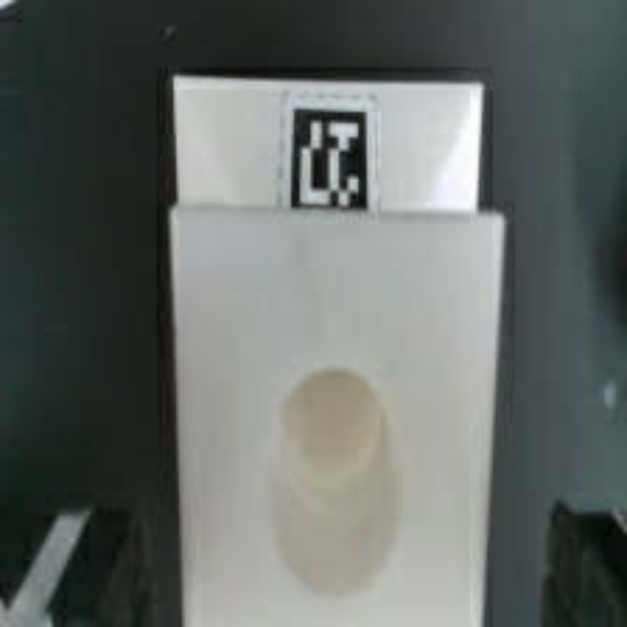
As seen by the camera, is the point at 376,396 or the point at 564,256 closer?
the point at 376,396

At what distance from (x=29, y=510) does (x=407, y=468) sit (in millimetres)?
137

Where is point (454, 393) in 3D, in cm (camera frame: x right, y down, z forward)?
(2.4, 0.9, 7.9)

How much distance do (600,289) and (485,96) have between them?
0.052 m

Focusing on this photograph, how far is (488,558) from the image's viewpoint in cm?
15.4

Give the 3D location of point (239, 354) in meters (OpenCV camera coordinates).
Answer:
(-0.014, 0.005, 0.078)

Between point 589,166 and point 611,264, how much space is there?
0.065 ft

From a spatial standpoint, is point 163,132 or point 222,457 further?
point 163,132

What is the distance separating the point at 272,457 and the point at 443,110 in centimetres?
8.3

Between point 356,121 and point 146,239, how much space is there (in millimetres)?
69

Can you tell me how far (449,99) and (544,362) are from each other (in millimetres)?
58

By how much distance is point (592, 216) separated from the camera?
13.9 cm

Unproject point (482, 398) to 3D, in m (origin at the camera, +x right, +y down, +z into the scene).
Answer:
(0.030, 0.009, 0.080)

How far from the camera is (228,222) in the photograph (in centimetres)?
7.6

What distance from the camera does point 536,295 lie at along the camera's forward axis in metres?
0.142

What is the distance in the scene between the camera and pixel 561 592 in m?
0.079

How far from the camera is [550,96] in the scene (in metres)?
0.134

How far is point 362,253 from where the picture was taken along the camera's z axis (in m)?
0.076

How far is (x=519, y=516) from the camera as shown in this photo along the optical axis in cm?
15.2

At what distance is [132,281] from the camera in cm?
14.2

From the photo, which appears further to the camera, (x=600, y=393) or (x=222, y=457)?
(x=600, y=393)
